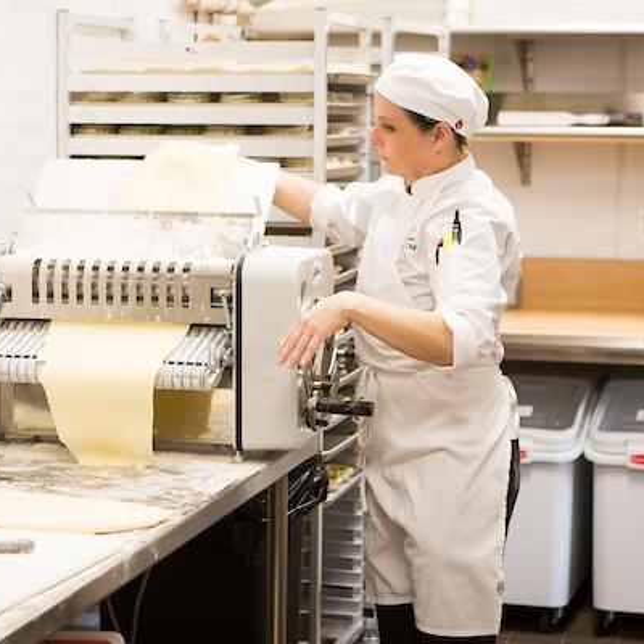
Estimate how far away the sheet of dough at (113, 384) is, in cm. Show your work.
Endpoints: (47, 333), (186, 333)
Physical size ≈ 25.4 cm
Apparent size = 186 - 47 = 139 px
Focal length ≈ 1510 px
Depth = focal length × physical size / apparent size = 1510 × 25.4 / 139 = 275.9 cm
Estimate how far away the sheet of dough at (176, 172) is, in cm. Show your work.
Endpoints: (114, 204), (237, 149)
Physical size ≈ 27.4 cm
Apparent size = √((237 - 114)² + (204 - 149)²) = 135 px
Depth = focal length × physical size / apparent size = 1510 × 27.4 / 135 = 306.5 cm
